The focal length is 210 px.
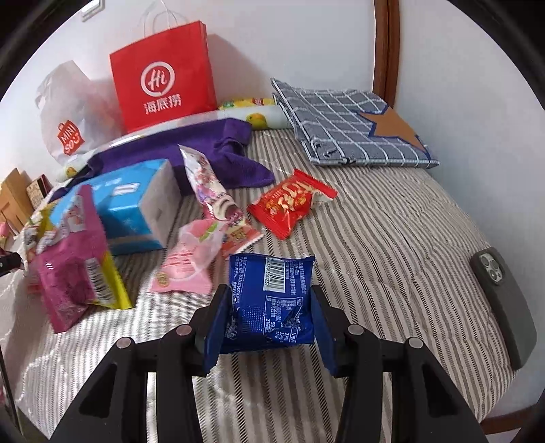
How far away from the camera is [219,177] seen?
0.23 metres

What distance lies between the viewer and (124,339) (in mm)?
61

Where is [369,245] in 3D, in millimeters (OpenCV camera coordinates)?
(88, 8, 170)

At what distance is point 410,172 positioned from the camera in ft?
0.90

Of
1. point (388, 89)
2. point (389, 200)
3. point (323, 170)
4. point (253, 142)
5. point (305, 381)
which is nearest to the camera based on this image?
point (305, 381)

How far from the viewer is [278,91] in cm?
34.0

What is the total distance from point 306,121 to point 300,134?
0.02m

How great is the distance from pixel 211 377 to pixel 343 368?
0.08 metres

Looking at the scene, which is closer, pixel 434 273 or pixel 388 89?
pixel 434 273

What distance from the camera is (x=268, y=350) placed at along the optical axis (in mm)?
115

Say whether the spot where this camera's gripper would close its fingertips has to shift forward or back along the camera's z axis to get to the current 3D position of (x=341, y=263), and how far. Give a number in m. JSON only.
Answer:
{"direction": "forward", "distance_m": 0.029}

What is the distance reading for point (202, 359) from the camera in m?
0.06

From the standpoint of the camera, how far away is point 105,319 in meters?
0.12

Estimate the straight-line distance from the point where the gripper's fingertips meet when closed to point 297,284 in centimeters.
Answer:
2.4

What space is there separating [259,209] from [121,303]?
148 mm

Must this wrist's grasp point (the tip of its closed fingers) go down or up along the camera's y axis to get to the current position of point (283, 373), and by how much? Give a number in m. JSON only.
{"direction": "down", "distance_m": 0.044}

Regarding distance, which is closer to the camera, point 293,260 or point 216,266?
point 293,260

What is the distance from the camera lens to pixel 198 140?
1.141ft

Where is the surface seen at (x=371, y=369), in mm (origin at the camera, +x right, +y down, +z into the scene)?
(33, 43, 52)

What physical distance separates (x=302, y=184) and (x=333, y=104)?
0.32 m

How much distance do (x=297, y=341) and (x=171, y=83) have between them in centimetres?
49.7

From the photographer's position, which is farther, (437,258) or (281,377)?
(437,258)

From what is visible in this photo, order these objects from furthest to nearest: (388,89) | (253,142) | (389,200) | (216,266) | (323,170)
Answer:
(388,89) > (253,142) > (323,170) > (389,200) > (216,266)

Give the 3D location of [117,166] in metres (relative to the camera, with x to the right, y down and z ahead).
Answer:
(-0.308, -0.142, 0.326)

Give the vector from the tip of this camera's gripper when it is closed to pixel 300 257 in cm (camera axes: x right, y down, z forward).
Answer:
(2.4, -2.0, 3.6)

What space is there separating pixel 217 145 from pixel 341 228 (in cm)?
18.1

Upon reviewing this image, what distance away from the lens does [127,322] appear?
0.401ft
